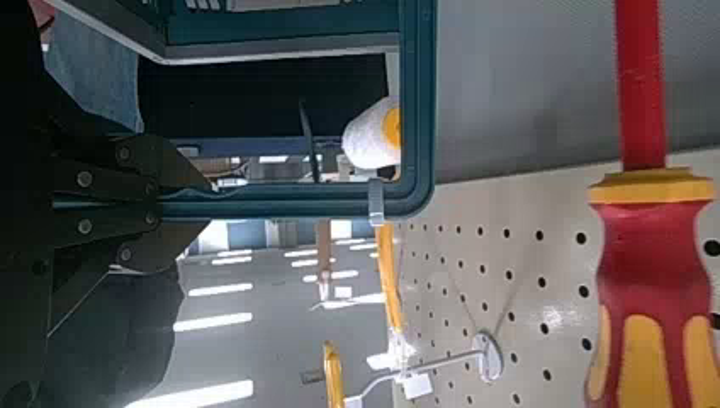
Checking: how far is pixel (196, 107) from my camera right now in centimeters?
147.1 centimetres

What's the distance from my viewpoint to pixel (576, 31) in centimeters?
22.8 centimetres

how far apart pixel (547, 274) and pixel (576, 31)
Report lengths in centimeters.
15.3 centimetres

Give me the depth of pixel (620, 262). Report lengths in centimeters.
9.5 centimetres

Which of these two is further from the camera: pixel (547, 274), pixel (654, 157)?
Pixel (547, 274)

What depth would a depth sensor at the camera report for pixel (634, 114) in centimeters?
9.5 centimetres

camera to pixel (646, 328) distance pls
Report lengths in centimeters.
8.9 centimetres

